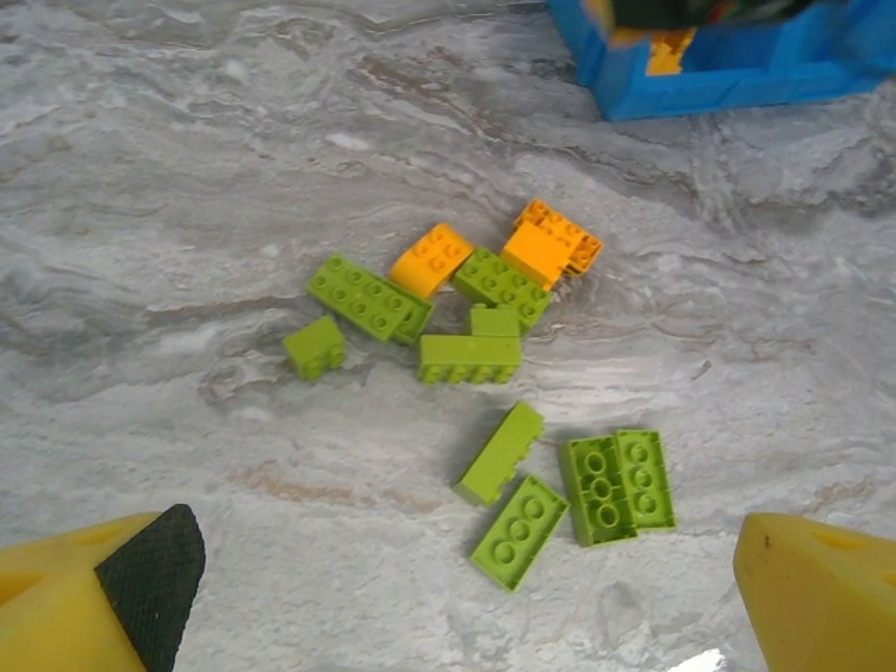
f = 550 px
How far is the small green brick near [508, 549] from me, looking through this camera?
32.5 centimetres

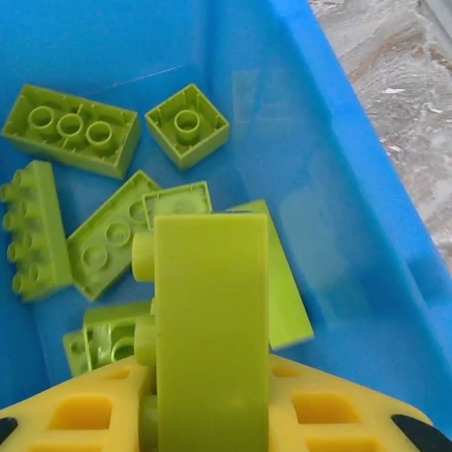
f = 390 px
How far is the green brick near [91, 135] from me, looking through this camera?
20.3 centimetres

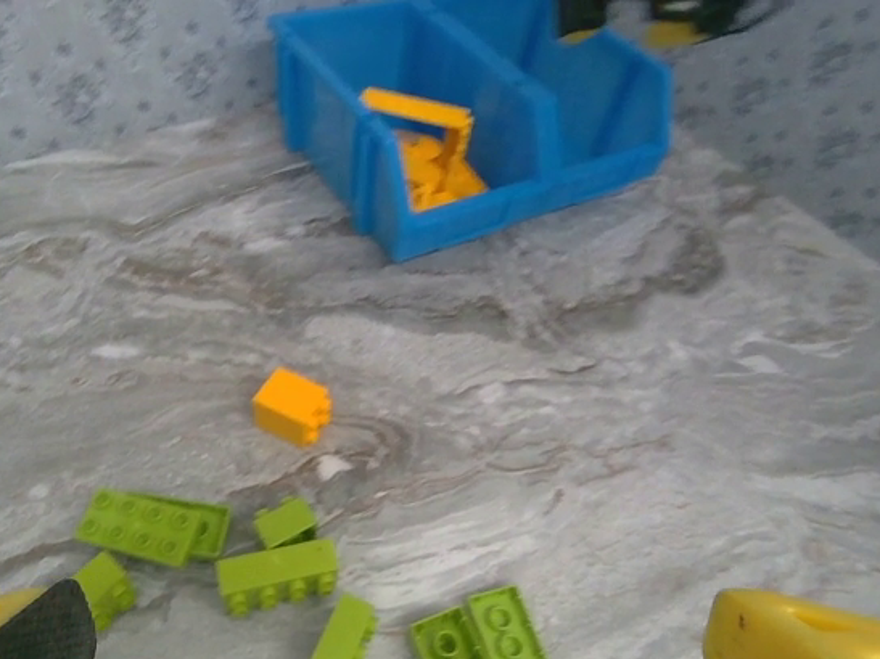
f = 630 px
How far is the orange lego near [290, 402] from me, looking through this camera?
40.4 centimetres

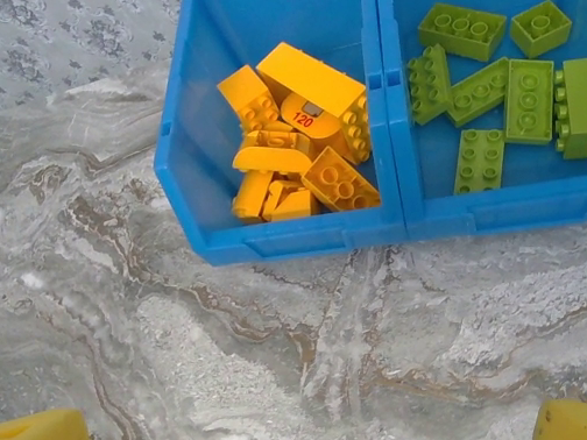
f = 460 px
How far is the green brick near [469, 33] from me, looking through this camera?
38.1 centimetres

